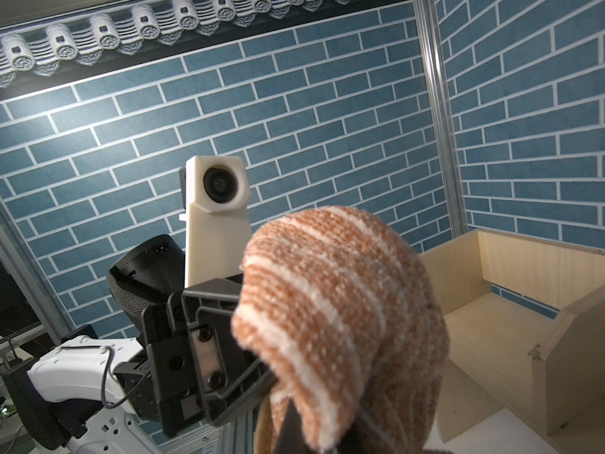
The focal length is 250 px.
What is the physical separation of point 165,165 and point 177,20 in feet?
0.90

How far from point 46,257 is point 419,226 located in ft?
3.07

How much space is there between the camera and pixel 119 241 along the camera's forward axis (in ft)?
2.01

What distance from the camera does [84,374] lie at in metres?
0.31

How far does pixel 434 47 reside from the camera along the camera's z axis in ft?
2.11

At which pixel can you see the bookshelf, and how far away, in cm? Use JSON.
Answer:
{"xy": [534, 275], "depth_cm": 33.9}

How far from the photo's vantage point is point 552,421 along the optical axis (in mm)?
229

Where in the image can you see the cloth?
(337,299)

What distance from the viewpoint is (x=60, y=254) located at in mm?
600

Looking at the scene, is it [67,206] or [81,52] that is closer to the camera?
[81,52]

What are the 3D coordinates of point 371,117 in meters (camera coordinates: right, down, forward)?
(0.180, -0.264, 0.665)

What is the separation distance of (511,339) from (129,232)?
2.501 feet

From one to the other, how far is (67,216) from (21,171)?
115 mm

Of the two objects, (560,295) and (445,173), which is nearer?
(560,295)

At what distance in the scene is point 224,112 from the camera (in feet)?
1.99

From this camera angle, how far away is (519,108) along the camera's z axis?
19.70 inches

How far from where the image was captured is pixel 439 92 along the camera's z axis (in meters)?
0.66

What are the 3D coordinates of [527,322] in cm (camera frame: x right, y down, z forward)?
(33.2, 13.1, 36.2)

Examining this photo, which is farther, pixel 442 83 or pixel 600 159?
pixel 442 83
